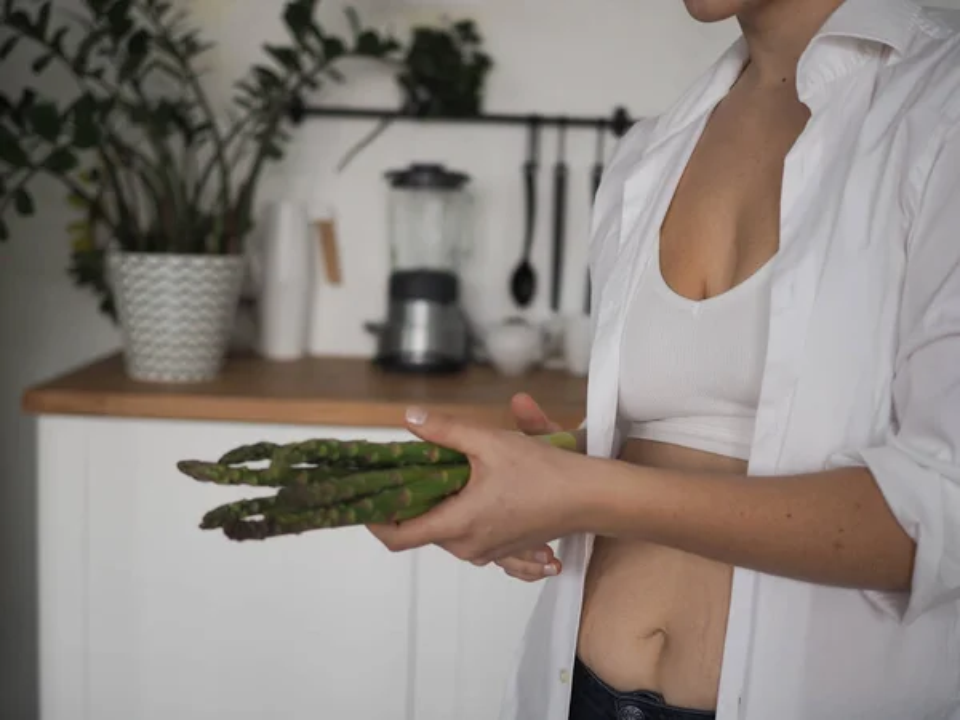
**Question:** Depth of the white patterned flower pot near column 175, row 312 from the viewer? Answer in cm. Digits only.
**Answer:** 271.1

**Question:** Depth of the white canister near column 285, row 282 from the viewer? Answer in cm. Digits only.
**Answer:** 299.0

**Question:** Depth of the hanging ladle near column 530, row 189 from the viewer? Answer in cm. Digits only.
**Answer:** 303.4

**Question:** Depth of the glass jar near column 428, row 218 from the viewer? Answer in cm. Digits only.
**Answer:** 312.4

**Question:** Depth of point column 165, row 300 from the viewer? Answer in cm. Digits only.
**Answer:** 270.8

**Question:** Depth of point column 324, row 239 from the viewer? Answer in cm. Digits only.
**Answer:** 306.5

